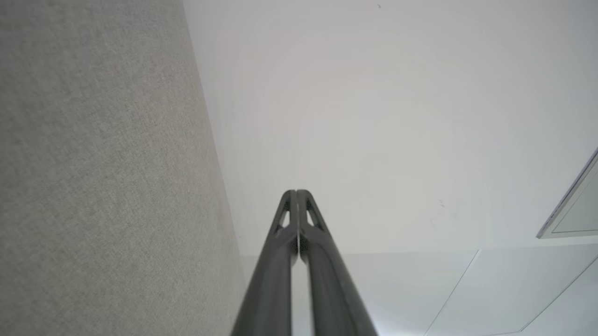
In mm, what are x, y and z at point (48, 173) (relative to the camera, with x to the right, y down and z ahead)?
(-141, 8, 123)

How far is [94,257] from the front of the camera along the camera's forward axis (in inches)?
5.85

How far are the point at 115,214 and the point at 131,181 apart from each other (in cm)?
2.8

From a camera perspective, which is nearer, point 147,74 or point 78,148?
point 78,148

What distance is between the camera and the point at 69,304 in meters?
0.131

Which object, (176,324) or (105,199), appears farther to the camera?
(176,324)

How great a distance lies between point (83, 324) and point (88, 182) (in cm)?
9.3

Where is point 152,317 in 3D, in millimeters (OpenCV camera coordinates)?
(-130, 141, 197)

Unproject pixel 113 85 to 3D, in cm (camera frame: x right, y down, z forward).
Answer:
(-13.8, -5.6, 16.7)

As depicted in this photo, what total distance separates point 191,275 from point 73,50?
237 millimetres

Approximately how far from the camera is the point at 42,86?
0.394 ft

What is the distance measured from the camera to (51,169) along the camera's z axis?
4.89 inches

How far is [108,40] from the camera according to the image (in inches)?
6.43

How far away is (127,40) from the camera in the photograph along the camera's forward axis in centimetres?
18.2

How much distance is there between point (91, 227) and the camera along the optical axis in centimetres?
14.7

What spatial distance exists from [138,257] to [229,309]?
0.267m

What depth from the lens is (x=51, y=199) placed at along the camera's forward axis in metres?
0.124

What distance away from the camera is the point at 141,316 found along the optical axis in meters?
0.185

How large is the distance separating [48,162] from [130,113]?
2.82 inches

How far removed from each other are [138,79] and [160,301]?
0.666ft
